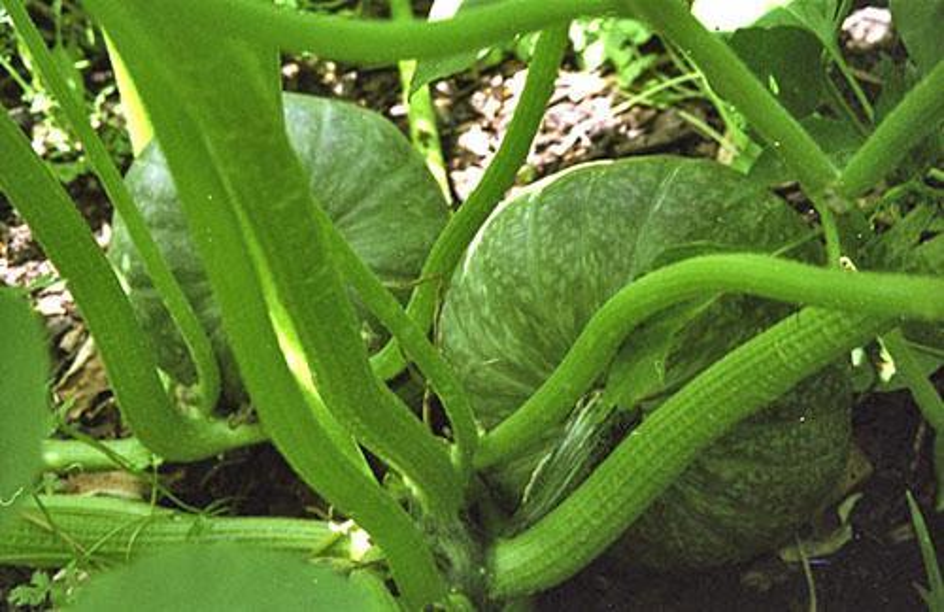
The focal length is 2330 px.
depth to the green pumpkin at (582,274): 1.38 m
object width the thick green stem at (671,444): 0.03 m
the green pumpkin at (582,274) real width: 0.26 m
